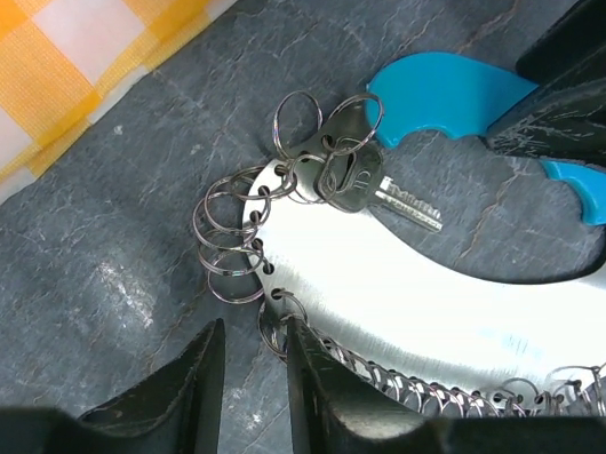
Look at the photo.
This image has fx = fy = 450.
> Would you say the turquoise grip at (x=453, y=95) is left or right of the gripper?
right
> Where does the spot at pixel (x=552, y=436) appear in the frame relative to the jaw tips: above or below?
below
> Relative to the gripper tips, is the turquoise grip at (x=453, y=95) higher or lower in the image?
higher
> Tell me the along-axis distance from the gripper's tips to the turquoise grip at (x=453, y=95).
~7 cm
